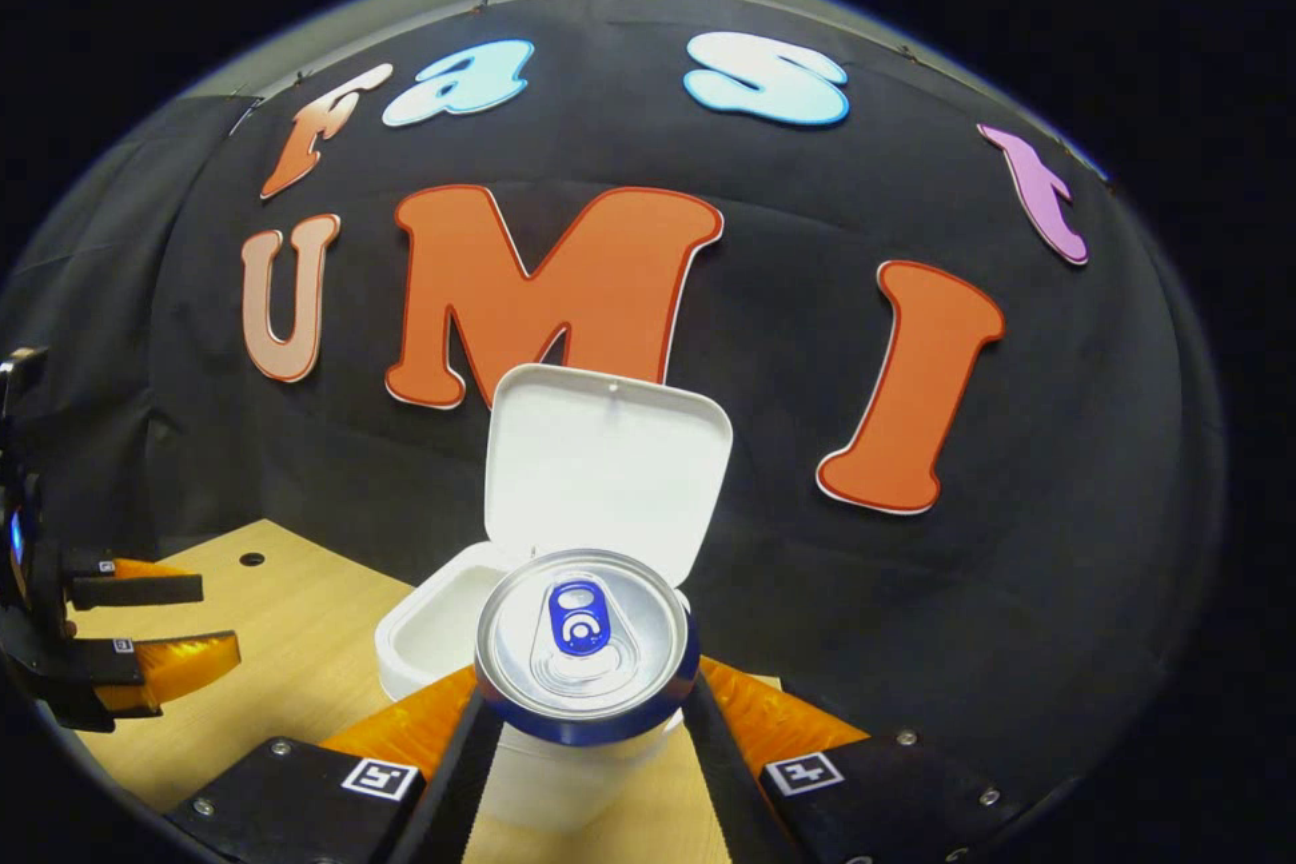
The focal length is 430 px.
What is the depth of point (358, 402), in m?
0.512
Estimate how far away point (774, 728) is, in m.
0.087
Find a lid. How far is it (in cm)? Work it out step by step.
Position in the image: (609, 444)
Opposite edges: (487, 452), (717, 493)
Apparent size = sqrt((717 - 487)**2 + (493 - 452)**2) = 234 px
True size ~ 19.0 cm
Distance = focal length * true size / apparent size = 430 * 19.0 / 234 = 34.9 cm
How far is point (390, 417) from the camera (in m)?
0.507
